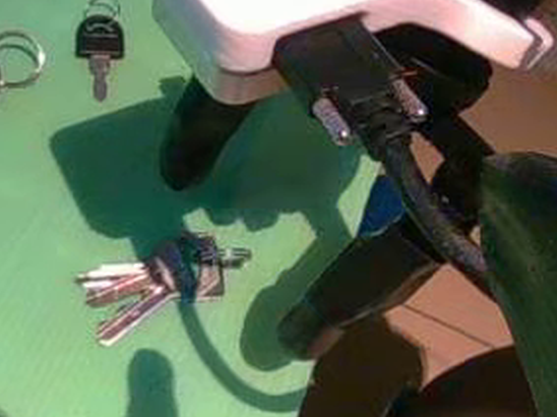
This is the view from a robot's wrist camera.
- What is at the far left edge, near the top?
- A metal ring
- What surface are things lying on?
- They are lying on a flat green surface.
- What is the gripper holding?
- The gripper does not appear to be holding anything.
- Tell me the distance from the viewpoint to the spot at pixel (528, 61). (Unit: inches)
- 8.0 inches.
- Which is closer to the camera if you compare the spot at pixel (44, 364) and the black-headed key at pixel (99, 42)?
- The spot at pixel (44, 364).
